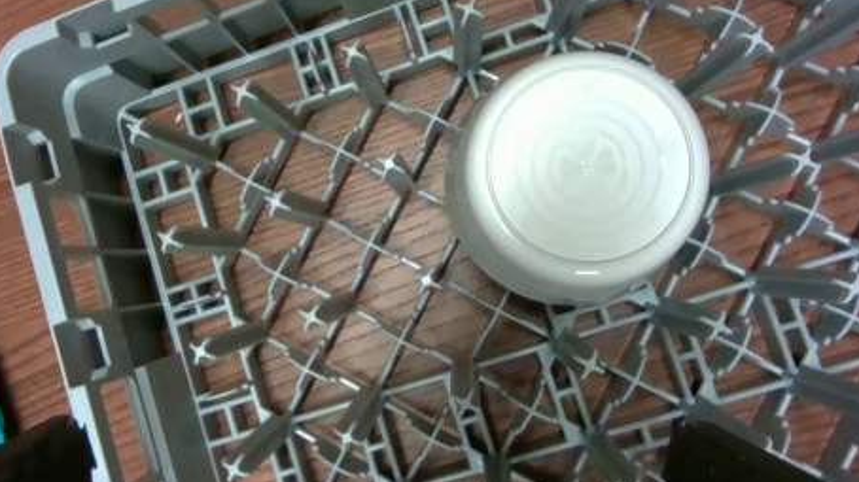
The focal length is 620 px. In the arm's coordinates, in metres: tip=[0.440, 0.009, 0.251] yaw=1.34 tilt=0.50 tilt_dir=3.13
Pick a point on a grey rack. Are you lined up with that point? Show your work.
Grey rack: at (212, 106)
Going straight down, the gripper lands at: (432, 315)
Offset right in the image ≈ -0.128 m
Offset up in the image ≈ 0.121 m
Image right, in the arm's axes = (cos(yaw), sin(yaw)) = (cos(1.34), sin(1.34)) = (0.229, 0.973)
Image up, in the arm's axes = (-sin(yaw), cos(yaw)) = (-0.973, 0.229)
Move = offset right × image right + offset up × image up = -0.128 × (0.229, 0.973) + 0.121 × (-0.973, 0.229) = (-0.147, -0.097) m
Target = tip + move = (0.440, 0.009) + (-0.147, -0.097) = (0.293, -0.088) m
Distance to move = √((-0.147)² + (-0.097)²) = 0.176 m
Lined up (within 0.02 m)? 0.176 ≥ 0.02, so no
